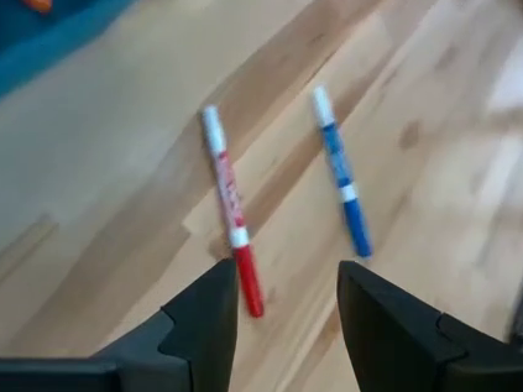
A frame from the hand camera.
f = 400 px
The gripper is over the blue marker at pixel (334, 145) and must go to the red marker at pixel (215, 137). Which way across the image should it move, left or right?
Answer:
left
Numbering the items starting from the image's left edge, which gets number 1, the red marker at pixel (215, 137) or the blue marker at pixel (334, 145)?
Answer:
the red marker
